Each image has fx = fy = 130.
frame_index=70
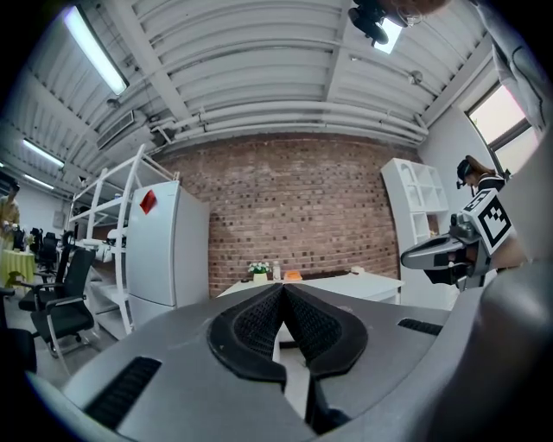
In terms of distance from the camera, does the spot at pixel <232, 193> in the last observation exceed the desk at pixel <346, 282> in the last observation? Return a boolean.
true
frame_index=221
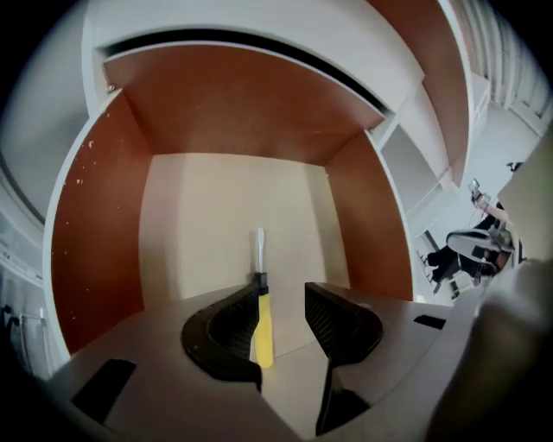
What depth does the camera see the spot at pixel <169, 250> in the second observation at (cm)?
approximately 11 centimeters
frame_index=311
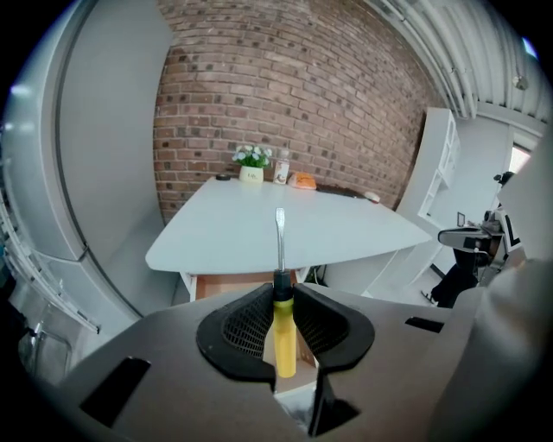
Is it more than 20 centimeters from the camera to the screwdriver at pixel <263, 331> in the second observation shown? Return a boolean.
false
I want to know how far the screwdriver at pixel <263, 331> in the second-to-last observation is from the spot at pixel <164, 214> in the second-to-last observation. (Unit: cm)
approximately 17 centimeters
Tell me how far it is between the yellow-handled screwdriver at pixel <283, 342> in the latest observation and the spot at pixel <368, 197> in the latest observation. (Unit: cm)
approximately 109 centimeters
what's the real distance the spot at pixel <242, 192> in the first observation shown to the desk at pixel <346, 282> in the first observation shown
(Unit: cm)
approximately 130 centimeters
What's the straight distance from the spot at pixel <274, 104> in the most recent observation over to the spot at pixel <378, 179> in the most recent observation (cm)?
approximately 103 centimeters
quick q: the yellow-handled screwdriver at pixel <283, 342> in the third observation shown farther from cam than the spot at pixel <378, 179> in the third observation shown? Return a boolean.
false
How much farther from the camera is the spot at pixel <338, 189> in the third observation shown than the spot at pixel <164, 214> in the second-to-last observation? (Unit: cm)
72 centimeters
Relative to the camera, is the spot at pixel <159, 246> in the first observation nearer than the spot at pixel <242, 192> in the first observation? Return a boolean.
true
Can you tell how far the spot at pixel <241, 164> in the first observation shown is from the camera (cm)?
approximately 144 centimeters
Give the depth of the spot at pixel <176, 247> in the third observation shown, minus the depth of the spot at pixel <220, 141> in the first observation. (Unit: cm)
-133 centimeters
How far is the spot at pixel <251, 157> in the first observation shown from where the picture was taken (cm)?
approximately 146 centimeters
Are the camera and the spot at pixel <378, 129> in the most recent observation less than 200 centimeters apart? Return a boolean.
true
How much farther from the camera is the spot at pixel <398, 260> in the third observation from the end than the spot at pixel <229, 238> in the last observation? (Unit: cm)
97 centimeters
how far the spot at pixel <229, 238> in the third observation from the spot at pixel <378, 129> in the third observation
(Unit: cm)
approximately 122 centimeters
